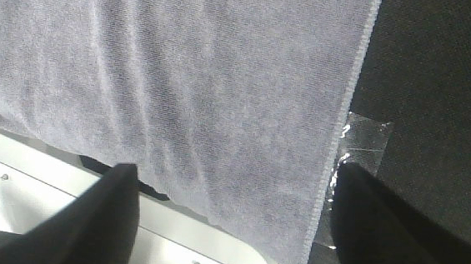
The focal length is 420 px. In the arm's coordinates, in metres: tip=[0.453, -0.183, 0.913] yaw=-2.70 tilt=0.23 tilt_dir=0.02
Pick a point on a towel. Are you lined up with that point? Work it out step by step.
Towel: at (177, 26)
Going straight down, the gripper lands at: (282, 68)
Gap right in the image ≈ -0.073 m
Gap up in the image ≈ 0.025 m
Image right, in the arm's axes = (cos(yaw), sin(yaw)) = (cos(-2.70), sin(-2.70)) = (-0.904, -0.427)
Image up, in the arm's axes = (-sin(yaw), cos(yaw)) = (0.427, -0.904)
Move = gap right × image right + gap up × image up = -0.073 × (-0.904, -0.427) + 0.025 × (0.427, -0.904) = (0.077, 0.009) m
Target = tip + move = (0.453, -0.183) + (0.077, 0.009) = (0.530, -0.174) m
Length of the move = √(0.077² + 0.009²) = 0.078 m
Lined up (within 0.02 m)? 0.078 ≥ 0.02, so no
